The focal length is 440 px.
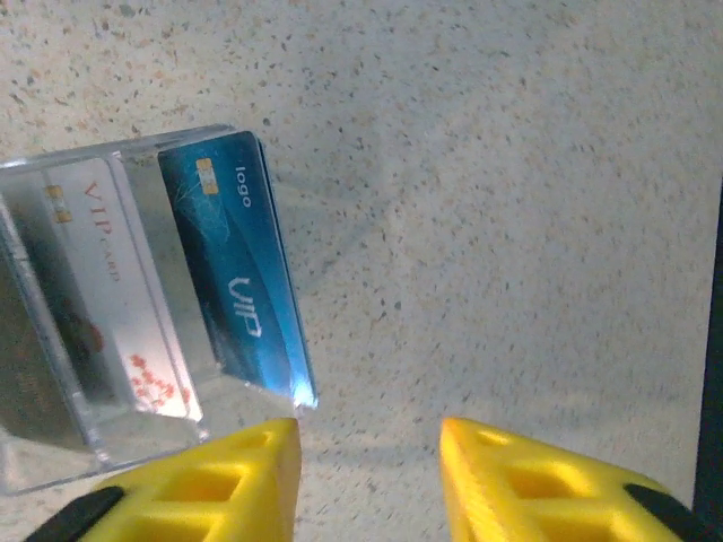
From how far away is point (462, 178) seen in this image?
0.753 ft

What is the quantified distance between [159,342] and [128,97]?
9.9 centimetres

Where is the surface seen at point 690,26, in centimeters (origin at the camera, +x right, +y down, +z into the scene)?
(19.6, -14.9, 26.2)

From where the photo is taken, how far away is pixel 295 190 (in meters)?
0.200

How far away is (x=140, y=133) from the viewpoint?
174 millimetres

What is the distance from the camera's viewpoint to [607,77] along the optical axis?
0.248 metres

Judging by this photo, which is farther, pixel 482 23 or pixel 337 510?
pixel 337 510

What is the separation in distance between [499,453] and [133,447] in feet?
0.432

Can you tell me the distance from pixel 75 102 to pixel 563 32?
233 mm

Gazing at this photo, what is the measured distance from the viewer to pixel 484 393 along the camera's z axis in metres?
0.268

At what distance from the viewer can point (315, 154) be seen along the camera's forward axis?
0.200 metres

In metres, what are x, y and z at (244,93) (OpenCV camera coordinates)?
(-0.050, -0.076, 0.184)

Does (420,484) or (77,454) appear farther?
(420,484)

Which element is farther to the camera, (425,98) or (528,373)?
(528,373)

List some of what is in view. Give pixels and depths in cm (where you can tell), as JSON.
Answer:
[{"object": "white card", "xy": [124, 294], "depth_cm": 13.8}, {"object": "blue card", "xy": [233, 265], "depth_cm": 14.3}, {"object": "clear stand", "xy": [67, 452]}]

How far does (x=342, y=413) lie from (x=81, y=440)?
123 mm

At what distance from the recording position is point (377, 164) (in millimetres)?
211

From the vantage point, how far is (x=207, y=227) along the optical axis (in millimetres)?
144
